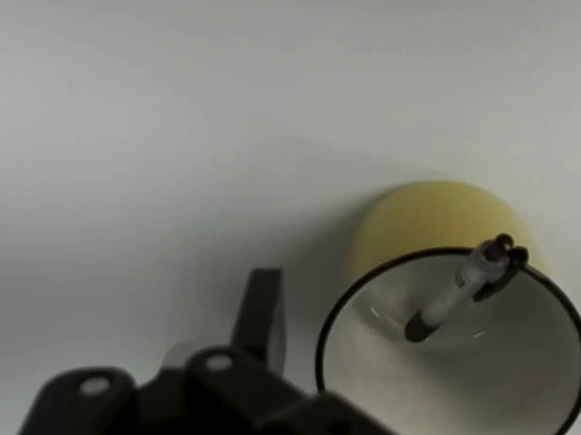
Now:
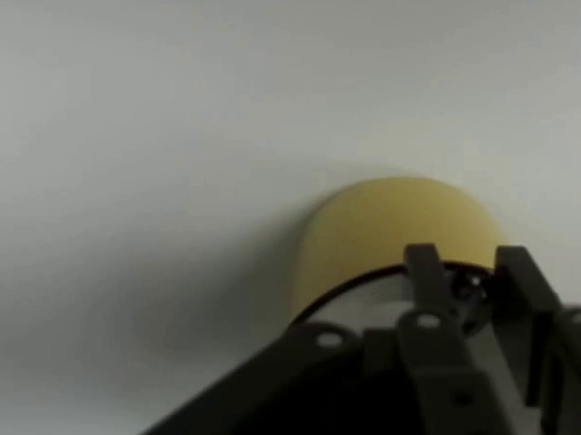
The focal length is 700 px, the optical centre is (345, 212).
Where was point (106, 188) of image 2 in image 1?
[192, 171]
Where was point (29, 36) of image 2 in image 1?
[142, 41]
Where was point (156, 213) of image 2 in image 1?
[232, 195]
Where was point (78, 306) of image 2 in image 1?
[159, 271]
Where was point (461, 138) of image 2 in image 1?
[496, 148]
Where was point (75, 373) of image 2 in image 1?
[151, 328]
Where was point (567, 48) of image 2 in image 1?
out of view
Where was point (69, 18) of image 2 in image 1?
[176, 28]
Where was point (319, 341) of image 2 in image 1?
on the gripper
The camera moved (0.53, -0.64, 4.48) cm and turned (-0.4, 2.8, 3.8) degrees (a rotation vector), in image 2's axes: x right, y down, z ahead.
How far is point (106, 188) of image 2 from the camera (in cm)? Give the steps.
Match in image 1: (192, 171)
Lens distortion: small
Without the rotation = (192, 171) rotated by (0.4, -2.8, -3.8) degrees = (153, 177)
Disparity in x = 153 - 106 = 47 px
Pixels from centre = 153 - 345 = -192 px
Depth = (focal length * move right - pixels from centre * move ahead) / disparity = (700 * 0.53 - (-192) * 4.48) / 47 = (371 - (-860.16)) / 47 = 1231.16 / 47 = 26.2 cm
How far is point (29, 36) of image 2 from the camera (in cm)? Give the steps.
Match in image 1: (142, 41)
Lens distortion: small
Without the rotation = (142, 41) rotated by (0.4, -2.8, -3.8) degrees = (93, 48)
Disparity in x = 93 - 29 = 64 px
Pixels from centre = 93 - 345 = -252 px
Depth = (focal length * move right - pixels from centre * move ahead) / disparity = (700 * 0.53 - (-252) * 4.48) / 64 = (371 - (-1128.96)) / 64 = 1499.96 / 64 = 23.4 cm
